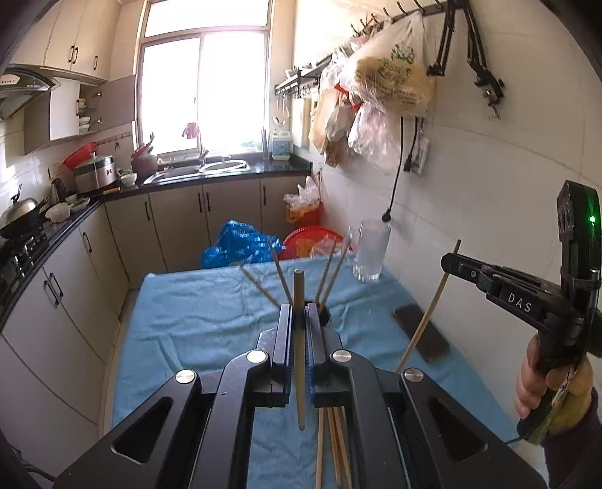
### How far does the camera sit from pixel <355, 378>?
0.068 meters

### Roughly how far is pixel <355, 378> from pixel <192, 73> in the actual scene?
2.200 meters

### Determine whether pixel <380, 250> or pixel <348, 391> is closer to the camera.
Pixel <348, 391>

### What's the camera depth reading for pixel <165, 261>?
1.470 meters

